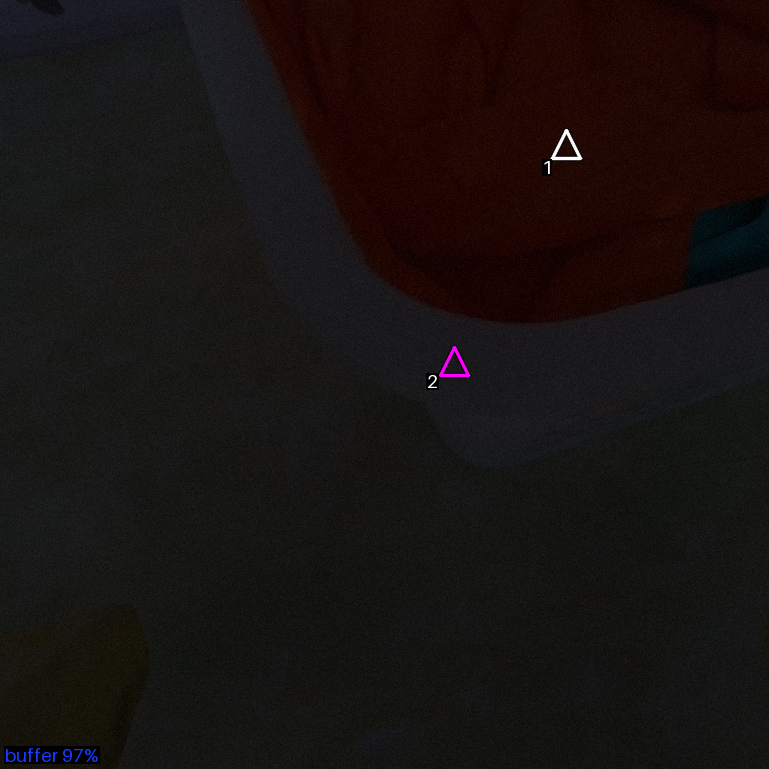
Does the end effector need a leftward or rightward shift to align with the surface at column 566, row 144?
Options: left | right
right
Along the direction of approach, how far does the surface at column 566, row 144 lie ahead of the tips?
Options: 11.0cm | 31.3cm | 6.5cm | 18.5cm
11.0cm
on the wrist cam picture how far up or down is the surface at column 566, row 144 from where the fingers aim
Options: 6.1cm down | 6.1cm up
6.1cm up
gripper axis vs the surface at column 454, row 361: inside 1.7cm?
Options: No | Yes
No
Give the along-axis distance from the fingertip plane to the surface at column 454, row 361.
0.7cm
